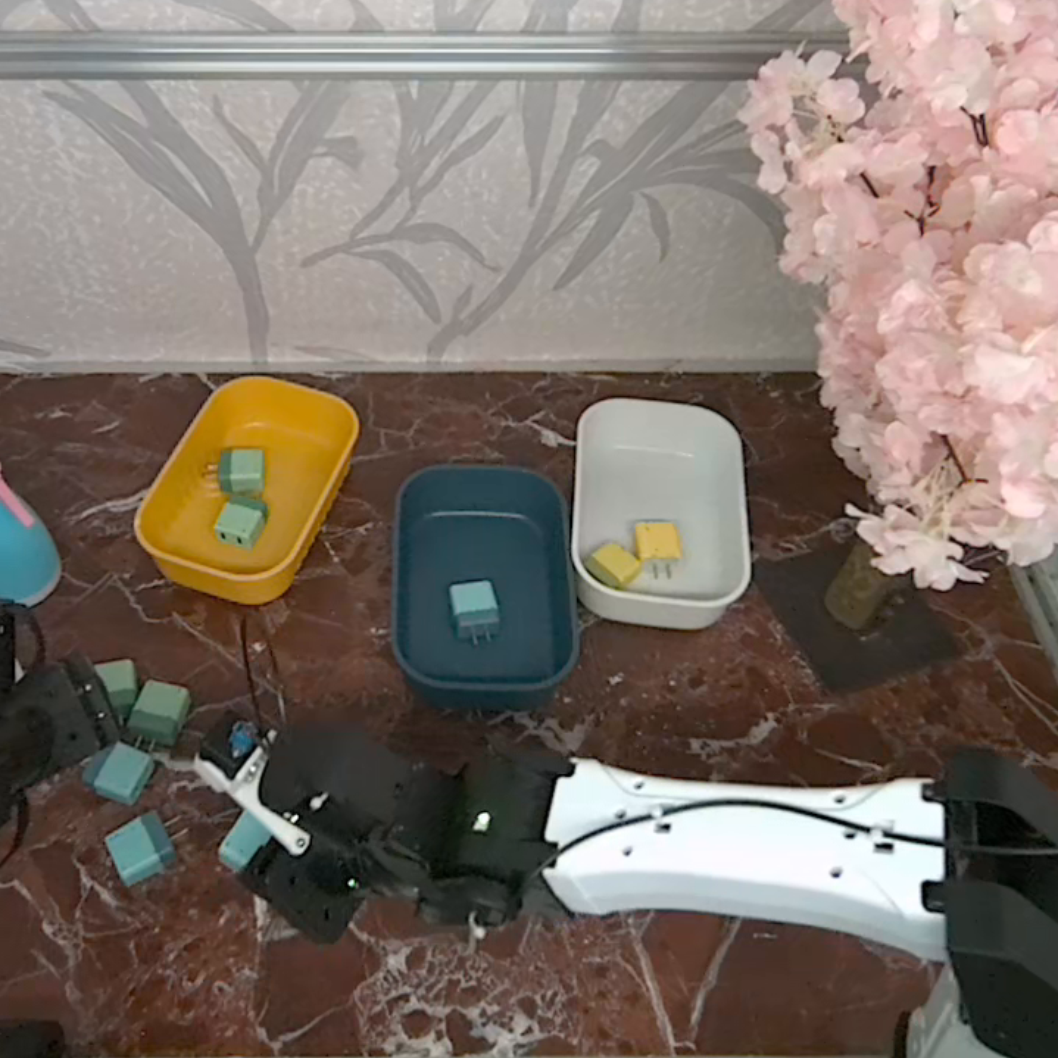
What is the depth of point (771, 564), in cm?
107.7
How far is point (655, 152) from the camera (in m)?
1.070
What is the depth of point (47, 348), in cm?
125.3
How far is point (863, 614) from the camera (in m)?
0.992
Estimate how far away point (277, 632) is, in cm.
102.0
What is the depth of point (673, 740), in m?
0.951
